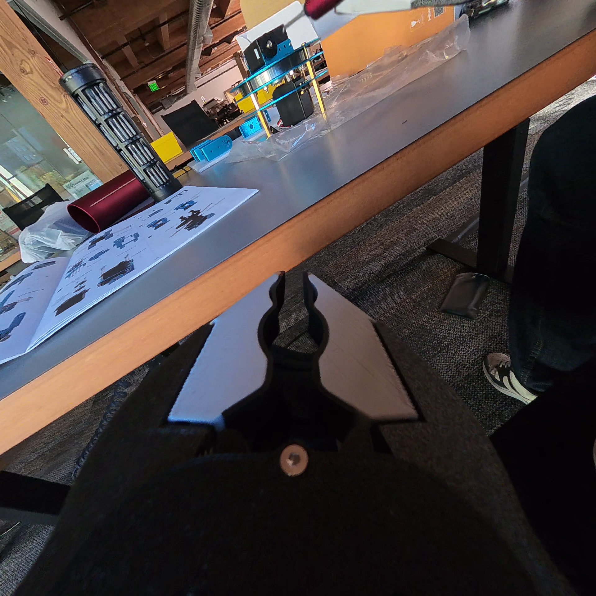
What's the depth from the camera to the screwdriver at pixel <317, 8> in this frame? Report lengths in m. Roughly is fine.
I'd estimate 0.22 m.
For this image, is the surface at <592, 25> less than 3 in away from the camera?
no
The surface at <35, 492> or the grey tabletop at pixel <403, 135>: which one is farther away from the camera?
The farther one is the surface at <35, 492>.
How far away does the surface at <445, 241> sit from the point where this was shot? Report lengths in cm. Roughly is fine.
The depth is 113 cm.
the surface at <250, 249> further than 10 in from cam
no
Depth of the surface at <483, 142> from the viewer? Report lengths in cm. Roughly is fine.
Maybe 18 cm.
